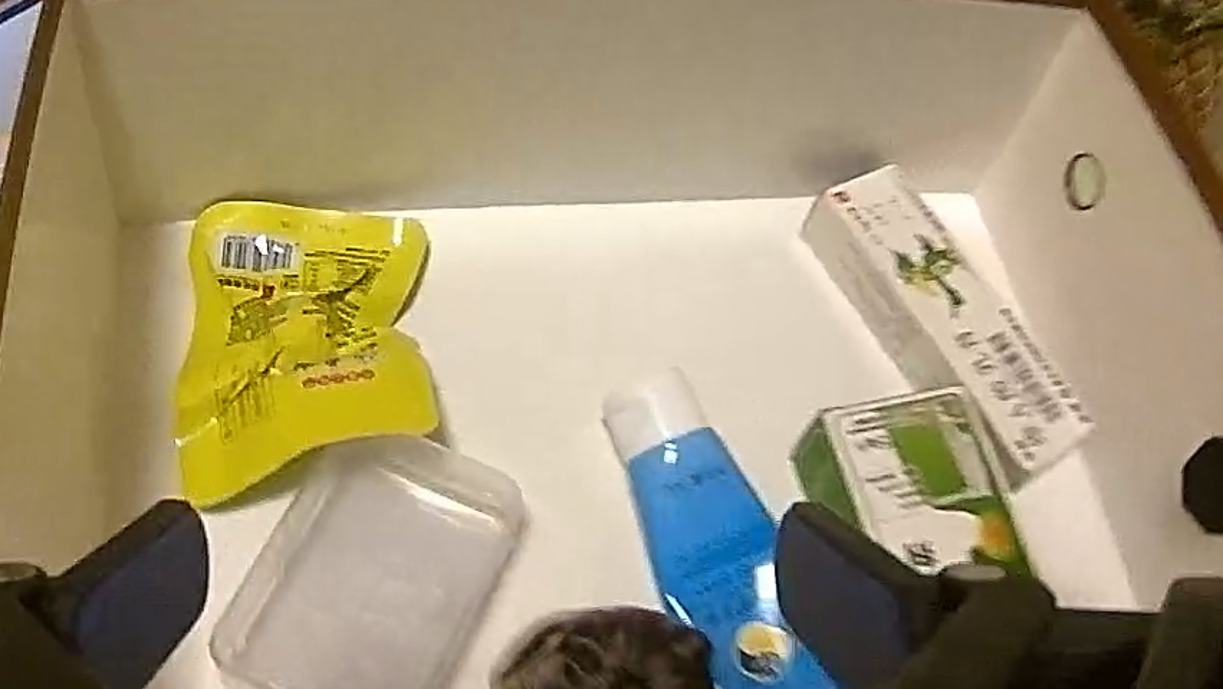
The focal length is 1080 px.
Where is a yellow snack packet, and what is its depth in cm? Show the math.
Position in the image: (302, 361)
Edges: (185, 356), (412, 339)
Apparent span = √((412 - 185)² + (356 - 339)²) = 228 px
Physical span ≈ 7.3 cm
Distance = focal length · physical span / apparent span = 1080 · 7.3 / 228 = 34.6 cm
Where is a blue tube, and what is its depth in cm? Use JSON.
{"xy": [709, 537], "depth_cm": 30.0}
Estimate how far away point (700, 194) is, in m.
0.39
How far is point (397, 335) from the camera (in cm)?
32.7
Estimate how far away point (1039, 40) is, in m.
0.34
